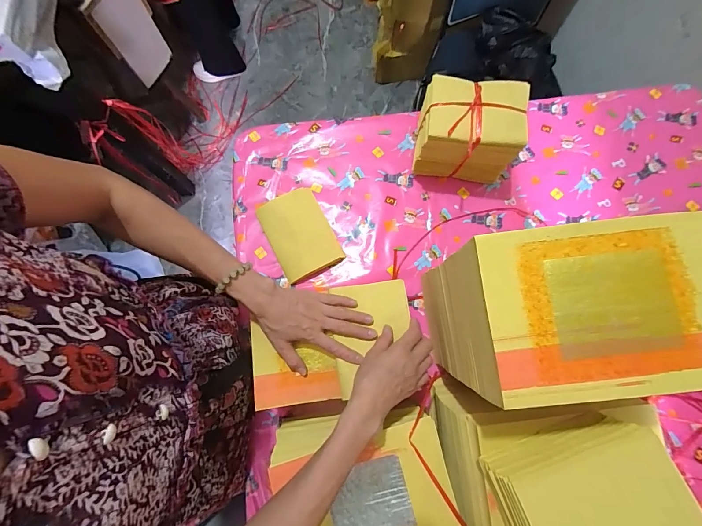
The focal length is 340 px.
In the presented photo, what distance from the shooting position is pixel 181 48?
1.44 metres

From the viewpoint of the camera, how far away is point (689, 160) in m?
0.66

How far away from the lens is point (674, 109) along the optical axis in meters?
0.68

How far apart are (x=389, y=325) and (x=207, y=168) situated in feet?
4.22

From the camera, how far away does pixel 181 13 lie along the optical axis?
1361 millimetres

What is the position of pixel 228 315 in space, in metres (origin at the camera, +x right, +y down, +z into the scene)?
(-0.195, 0.085, 0.534)

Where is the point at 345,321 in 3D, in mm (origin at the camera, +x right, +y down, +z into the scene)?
(-9, 85, 486)

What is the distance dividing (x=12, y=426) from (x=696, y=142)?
41.31 inches

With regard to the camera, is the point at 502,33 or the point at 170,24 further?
the point at 170,24

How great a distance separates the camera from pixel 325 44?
1567 mm

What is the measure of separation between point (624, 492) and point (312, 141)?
691 millimetres

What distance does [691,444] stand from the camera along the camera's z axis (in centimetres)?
57.4

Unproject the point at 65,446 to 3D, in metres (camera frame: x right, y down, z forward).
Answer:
(-0.173, 0.111, 0.203)

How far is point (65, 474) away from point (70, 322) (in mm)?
94

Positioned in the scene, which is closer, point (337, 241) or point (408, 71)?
point (337, 241)

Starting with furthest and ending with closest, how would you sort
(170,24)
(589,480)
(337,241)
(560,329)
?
(170,24)
(337,241)
(589,480)
(560,329)

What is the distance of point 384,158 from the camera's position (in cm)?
68.3

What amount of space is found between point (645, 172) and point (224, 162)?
1411 mm

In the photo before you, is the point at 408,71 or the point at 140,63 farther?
the point at 408,71

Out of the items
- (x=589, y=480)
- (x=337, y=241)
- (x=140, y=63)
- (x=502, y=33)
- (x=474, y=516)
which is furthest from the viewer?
(x=140, y=63)

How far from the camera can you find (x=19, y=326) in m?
0.20

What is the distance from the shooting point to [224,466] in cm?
43.3

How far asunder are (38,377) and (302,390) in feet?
1.10
